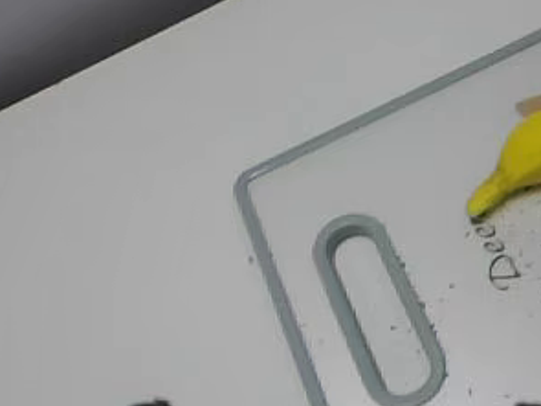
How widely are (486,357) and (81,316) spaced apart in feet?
0.734

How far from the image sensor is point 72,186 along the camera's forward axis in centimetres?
55.4

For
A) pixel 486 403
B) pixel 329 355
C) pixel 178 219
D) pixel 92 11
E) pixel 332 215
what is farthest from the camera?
pixel 92 11

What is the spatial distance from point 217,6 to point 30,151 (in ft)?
0.497

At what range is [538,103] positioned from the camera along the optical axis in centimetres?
47.2

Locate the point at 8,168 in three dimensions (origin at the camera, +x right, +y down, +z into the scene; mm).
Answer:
(-164, -22, 579)

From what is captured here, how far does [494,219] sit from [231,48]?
213 millimetres

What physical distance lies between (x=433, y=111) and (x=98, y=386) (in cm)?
23.2

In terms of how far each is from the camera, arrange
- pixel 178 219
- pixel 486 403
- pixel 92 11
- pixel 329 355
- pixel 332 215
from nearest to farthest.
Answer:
pixel 486 403, pixel 329 355, pixel 332 215, pixel 178 219, pixel 92 11

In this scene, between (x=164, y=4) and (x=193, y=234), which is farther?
(x=164, y=4)

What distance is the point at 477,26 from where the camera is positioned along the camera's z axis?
516 millimetres

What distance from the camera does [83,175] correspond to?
0.556m

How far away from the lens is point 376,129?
0.498m

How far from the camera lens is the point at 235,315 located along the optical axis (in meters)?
0.471

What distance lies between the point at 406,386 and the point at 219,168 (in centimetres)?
17.8

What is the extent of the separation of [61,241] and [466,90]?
248mm

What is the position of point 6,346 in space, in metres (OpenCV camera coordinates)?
(-0.146, 0.080, 0.508)

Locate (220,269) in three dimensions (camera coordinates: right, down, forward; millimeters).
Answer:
(-27, 36, 488)

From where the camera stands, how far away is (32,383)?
1.607 feet

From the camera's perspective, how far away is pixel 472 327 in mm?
419

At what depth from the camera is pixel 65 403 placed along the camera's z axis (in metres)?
0.477
